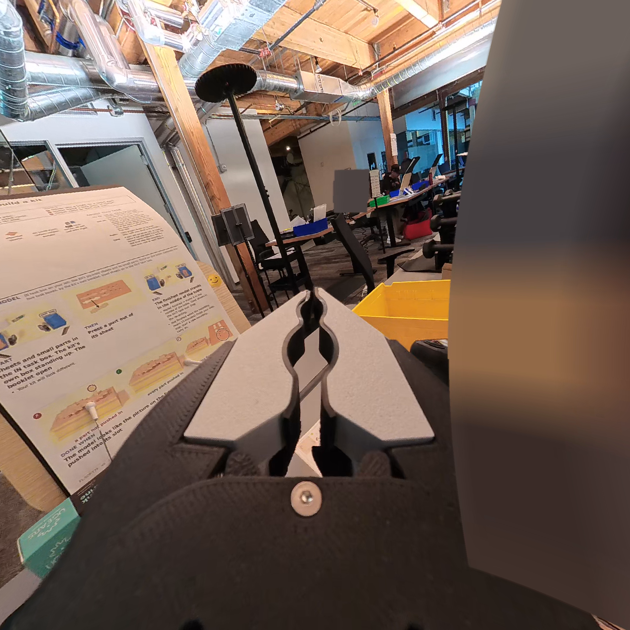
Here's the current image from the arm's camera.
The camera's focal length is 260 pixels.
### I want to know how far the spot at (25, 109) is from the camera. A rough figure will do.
222 cm

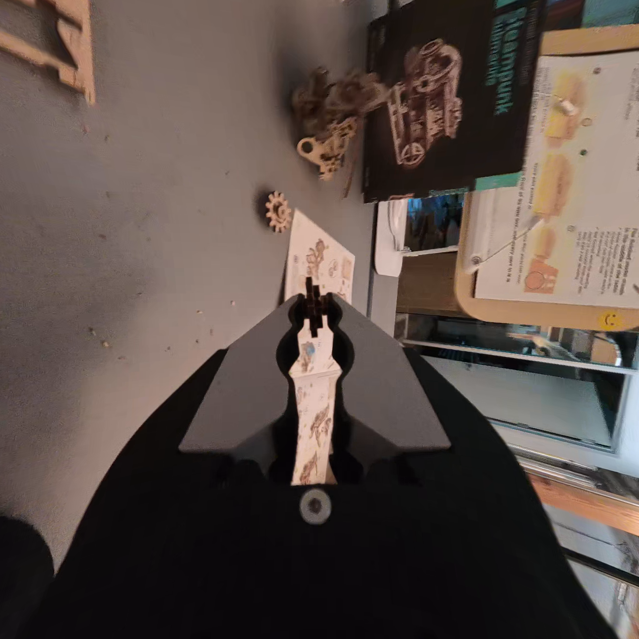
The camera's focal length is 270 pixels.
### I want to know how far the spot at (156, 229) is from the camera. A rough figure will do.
14 cm

